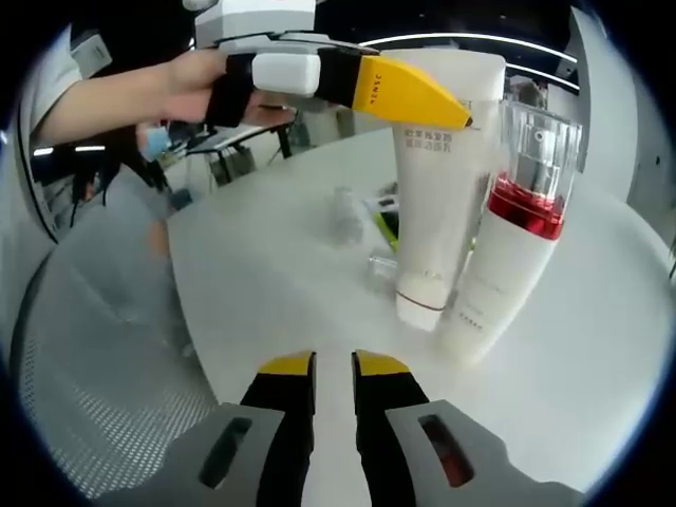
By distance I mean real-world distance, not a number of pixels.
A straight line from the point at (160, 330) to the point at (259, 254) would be 16.6 cm long.
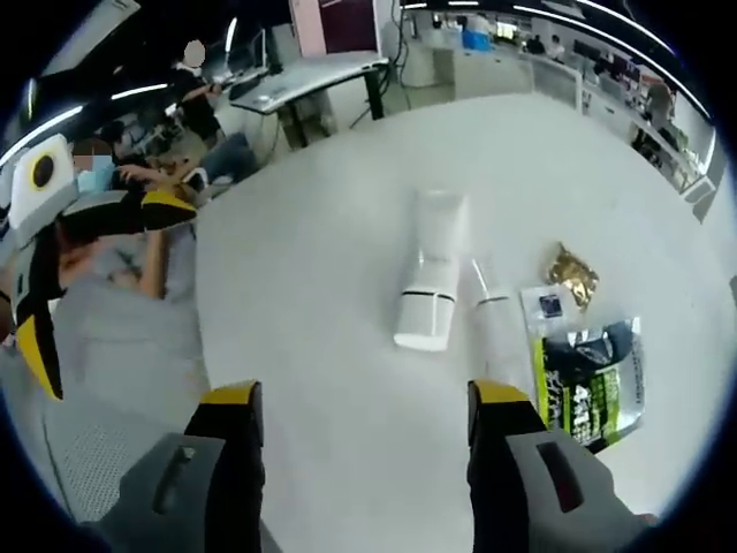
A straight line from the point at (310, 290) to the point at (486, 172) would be 28.2 cm long.
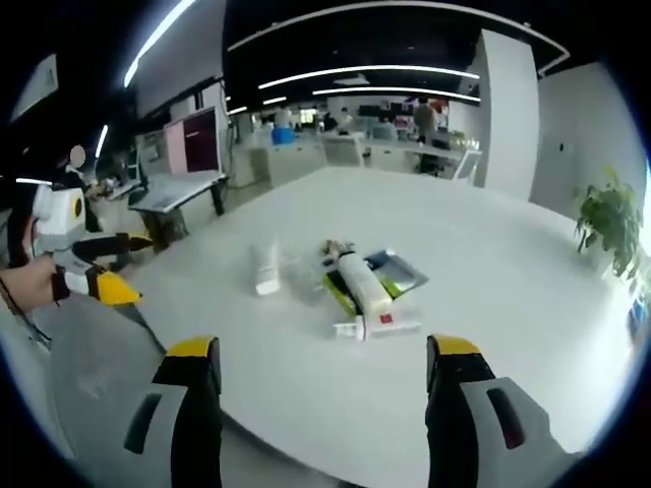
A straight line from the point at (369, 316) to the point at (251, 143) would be 358.4 cm long.
